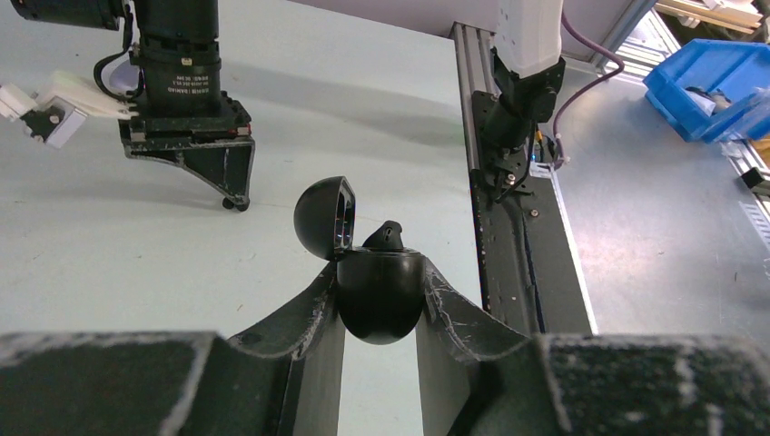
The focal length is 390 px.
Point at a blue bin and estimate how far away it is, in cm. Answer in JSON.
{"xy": [715, 65], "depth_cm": 73.5}
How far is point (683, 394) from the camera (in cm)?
3.1
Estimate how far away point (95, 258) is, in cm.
35.6
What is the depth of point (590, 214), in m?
0.530
